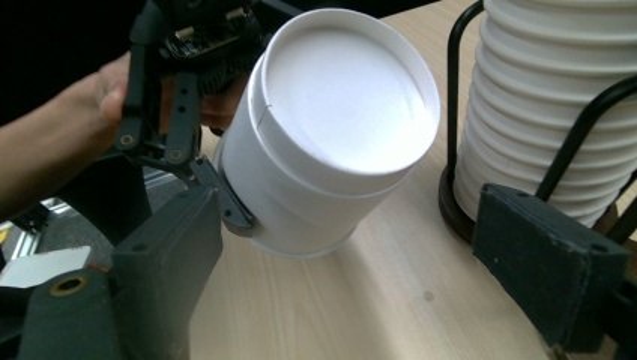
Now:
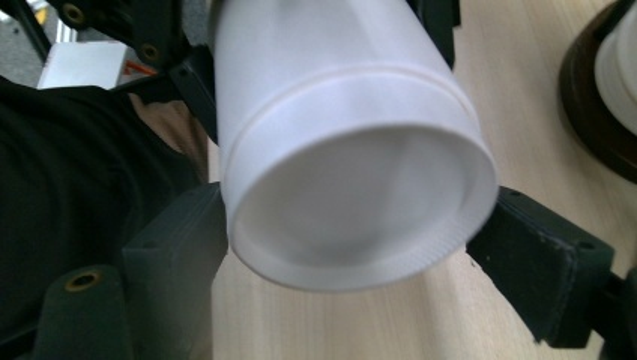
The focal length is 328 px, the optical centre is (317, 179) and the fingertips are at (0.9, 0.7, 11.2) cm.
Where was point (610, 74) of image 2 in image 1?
[461, 195]
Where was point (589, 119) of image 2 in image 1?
[463, 226]
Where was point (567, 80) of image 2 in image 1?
[442, 206]
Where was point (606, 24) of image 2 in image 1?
[450, 172]
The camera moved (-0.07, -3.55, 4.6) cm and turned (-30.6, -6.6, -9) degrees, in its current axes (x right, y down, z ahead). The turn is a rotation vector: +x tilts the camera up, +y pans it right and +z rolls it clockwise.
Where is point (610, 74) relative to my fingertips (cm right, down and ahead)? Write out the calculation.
In image 1: (461, 195)
Lens distortion: small
Without the rotation = (461, 195) rotated by (30.6, 6.6, 9) degrees = (539, 33)
Disparity in x = 539 - 610 = -71 px
Pixels from centre = 539 - 317 = 222 px
Depth = (focal length * move right - pixels from centre * move ahead) / disparity = (328 * (-0.07) - 222 * 4.6) / (-71) = (-22.96 - 1021.2) / (-71) = -1044.16 / (-71) = 14.7 cm
Right of the camera ~ 13.3 cm
Down from the camera ~ -4.7 cm
From the fingertips = (right, down, depth) - fingertips = (13.3, -4.7, 14.7) - (0.9, 0.7, 11.2) = (12.4, -5.4, 3.5) cm
Between the fingers? no
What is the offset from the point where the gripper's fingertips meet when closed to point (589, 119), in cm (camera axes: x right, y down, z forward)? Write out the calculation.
In image 1: (463, 226)
Lens distortion: small
Without the rotation = (463, 226) rotated by (30.6, 6.6, 9) degrees = (525, 71)
Disparity in x = 525 - 589 = -64 px
Pixels from centre = 525 - 317 = 208 px
Depth = (focal length * move right - pixels from centre * move ahead) / disparity = (328 * (-0.07) - 208 * 4.6) / (-64) = (-22.96 - 956.8) / (-64) = -979.76 / (-64) = 15.3 cm
Right of the camera ~ 12.8 cm
Down from the camera ~ -2.9 cm
From the fingertips = (right, down, depth) - fingertips = (12.8, -2.9, 15.3) - (0.9, 0.7, 11.2) = (11.9, -3.6, 4.1) cm
Between the fingers? no
